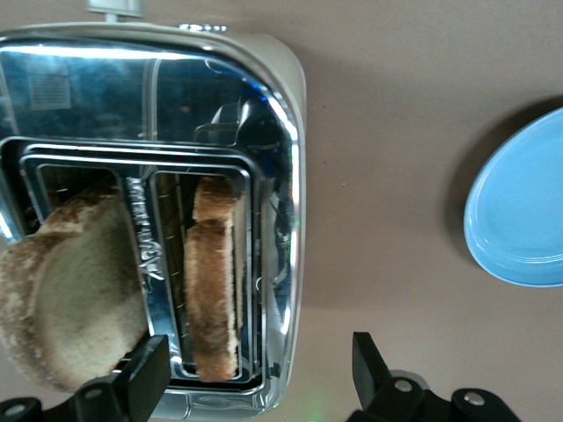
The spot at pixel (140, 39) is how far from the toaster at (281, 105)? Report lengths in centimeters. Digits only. 5.9
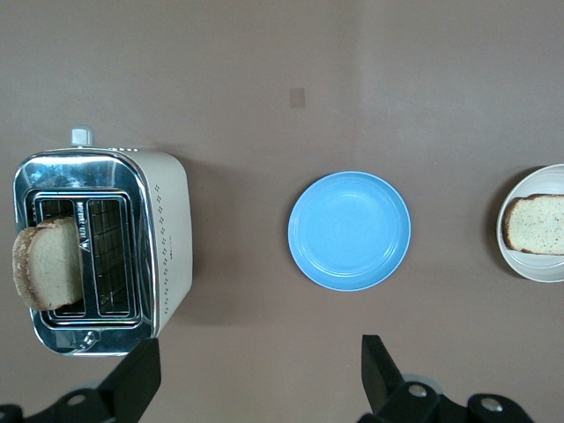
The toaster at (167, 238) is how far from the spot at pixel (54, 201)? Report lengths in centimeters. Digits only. 13.3
